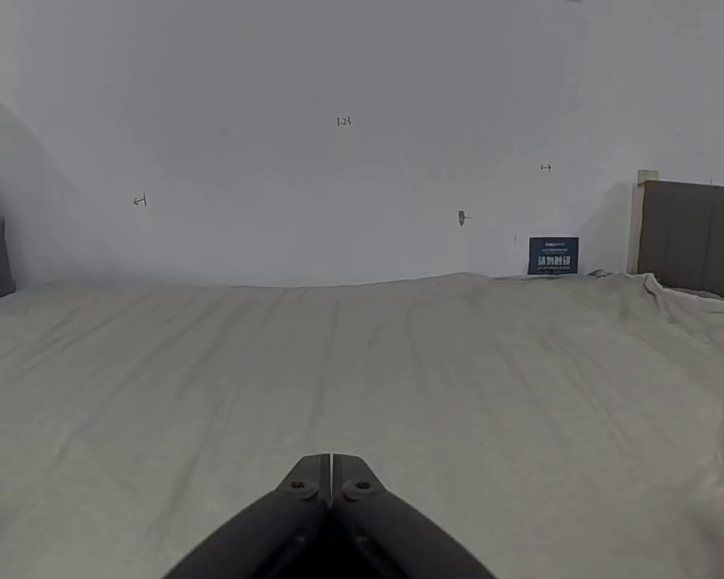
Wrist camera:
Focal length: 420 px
point <340, 319> or point <237, 387> in front: Point <237, 387>
point <163, 282> / point <555, 544> distance: 49.1 inches
estimated depth of point <163, 282>: 48.5 inches
depth reading for point <606, 481>: 14.7 inches
camera-to-point <27, 315> distance: 32.9 inches
which nearer point <555, 544> vs point <689, 339>: Point <555, 544>
